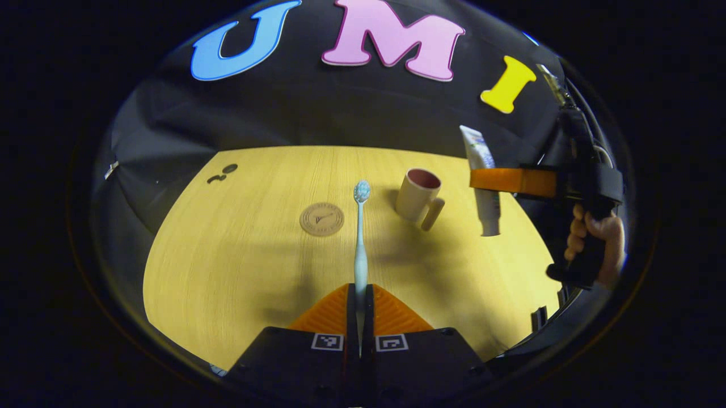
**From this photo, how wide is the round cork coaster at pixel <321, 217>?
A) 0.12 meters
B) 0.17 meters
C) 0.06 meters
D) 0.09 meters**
D

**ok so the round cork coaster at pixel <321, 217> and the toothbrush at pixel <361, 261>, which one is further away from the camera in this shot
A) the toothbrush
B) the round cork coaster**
B

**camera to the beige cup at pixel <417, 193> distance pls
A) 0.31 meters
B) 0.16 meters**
A

